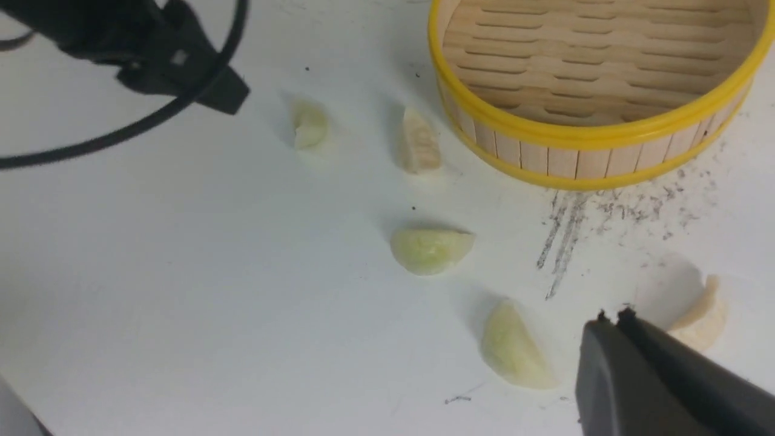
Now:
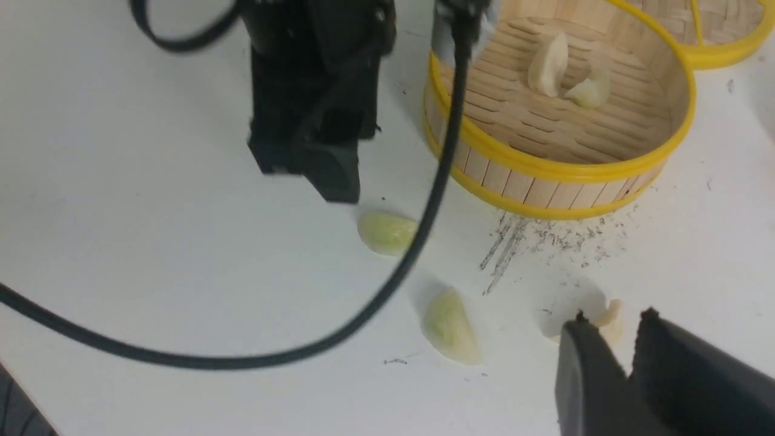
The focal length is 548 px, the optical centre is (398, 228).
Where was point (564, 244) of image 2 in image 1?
[637, 215]
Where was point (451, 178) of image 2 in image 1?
[485, 164]
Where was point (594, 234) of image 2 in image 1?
[674, 192]
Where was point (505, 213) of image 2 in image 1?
[557, 192]
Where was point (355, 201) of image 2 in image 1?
moved
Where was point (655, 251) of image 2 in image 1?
[758, 197]
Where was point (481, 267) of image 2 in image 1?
[538, 266]
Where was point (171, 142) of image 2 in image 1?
[189, 196]
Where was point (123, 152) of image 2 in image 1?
[148, 218]
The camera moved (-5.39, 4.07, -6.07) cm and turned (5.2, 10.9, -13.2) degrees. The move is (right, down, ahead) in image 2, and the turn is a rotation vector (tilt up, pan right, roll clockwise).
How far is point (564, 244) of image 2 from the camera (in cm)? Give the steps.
Same point in image 1: (637, 215)
Lens distortion: small
Corrected for the turn = (637, 215) rotated by (-5.2, -10.9, 13.2) degrees = (514, 304)
Shift in y = 304 - 244 = 60 px
Pixels from centre = 304 - 228 = 76 px
Depth = (focal length * move down - pixels from centre * move ahead) / shift = (548 * 4.07 - 76 * (-6.07)) / 60 = (2230.36 - (-461.32)) / 60 = 2691.68 / 60 = 44.9 cm
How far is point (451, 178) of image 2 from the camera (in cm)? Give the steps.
Same point in image 1: (485, 164)
Lens distortion: small
Corrected for the turn = (485, 164) rotated by (-5.2, -10.9, 13.2) degrees = (387, 224)
Shift in x = 387 - 451 = -64 px
Pixels from centre = 387 - 398 = -11 px
Depth = (focal length * move right - pixels from centre * move ahead) / shift = (548 * (-5.39) - (-11) * (-6.07)) / (-64) = (-2953.72 - 66.77) / (-64) = -3020.49 / (-64) = 47.2 cm
